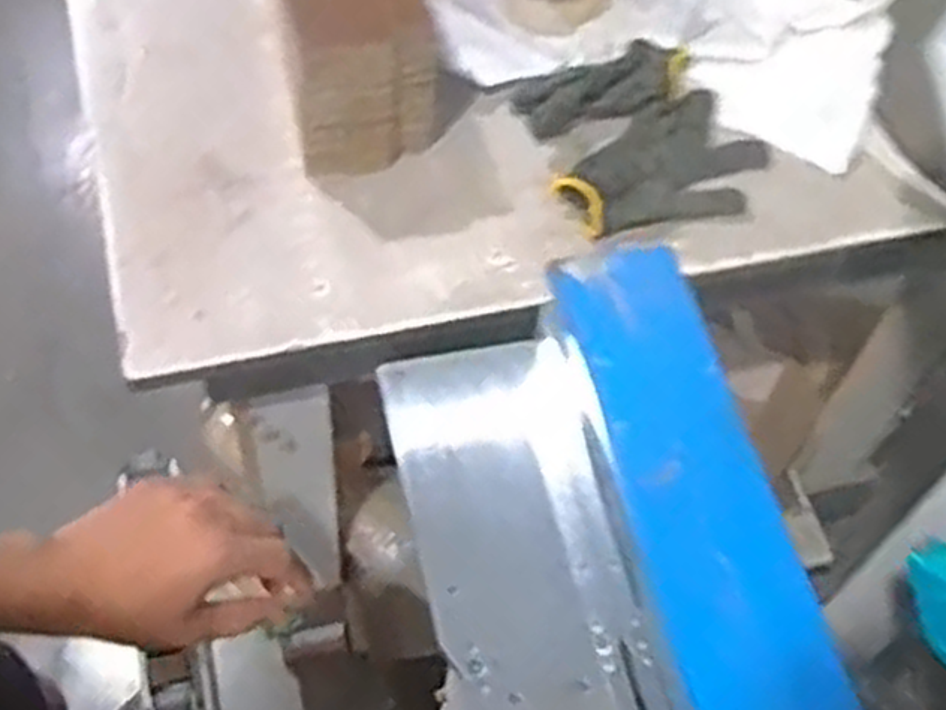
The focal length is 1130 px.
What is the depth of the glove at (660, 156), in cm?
103.7
